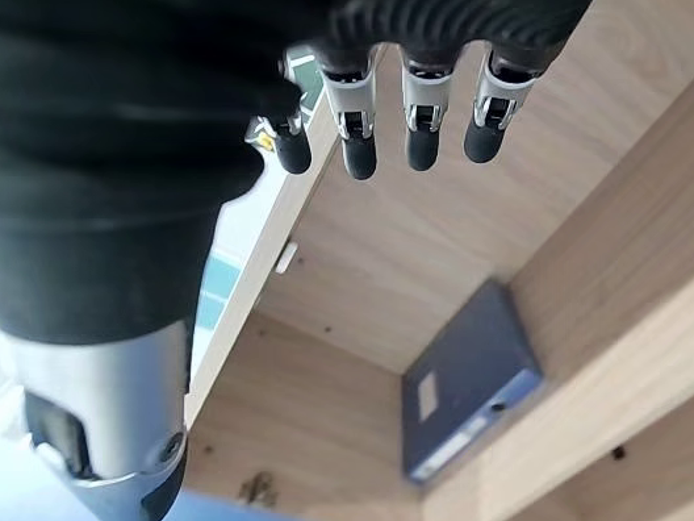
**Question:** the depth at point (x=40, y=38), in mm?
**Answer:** 41 mm.

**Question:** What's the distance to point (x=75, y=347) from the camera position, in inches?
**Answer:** 2.4 in.

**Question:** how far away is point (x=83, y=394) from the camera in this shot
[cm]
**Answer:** 6.4 cm.

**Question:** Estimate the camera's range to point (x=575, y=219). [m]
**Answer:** 0.599 m.

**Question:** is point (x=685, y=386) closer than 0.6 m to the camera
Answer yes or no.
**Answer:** Yes.

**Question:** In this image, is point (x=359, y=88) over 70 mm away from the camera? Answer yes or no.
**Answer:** Yes.

